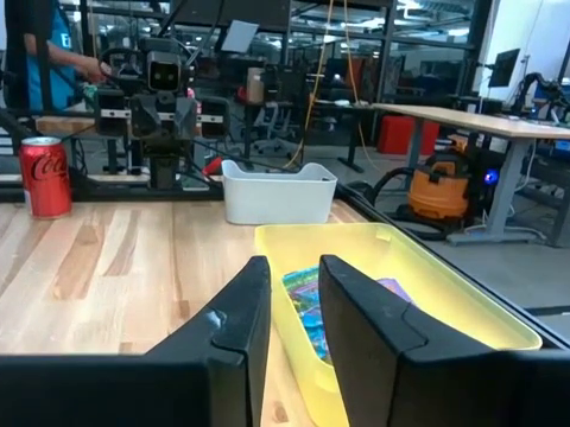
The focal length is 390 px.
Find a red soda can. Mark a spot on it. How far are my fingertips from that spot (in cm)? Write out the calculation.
Where the fingertips would meet: pixel (304, 277), depth: about 10.9 cm
Red soda can: pixel (43, 150), depth: about 57.4 cm
Ahead = object depth - fingertip depth = 57.4 - 10.9 = 46.5 cm
Right of the fingertips: about -34.4 cm
Down from the fingertips: about -11.0 cm
Straight-line distance = sqrt(ahead^2 + right^2 + down^2) = sqrt(46.5^2 + (-34.4)^2 + (-11.0)^2) = 58.9 cm
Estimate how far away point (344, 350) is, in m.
0.088
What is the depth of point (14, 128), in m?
0.635
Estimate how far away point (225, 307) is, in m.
0.075
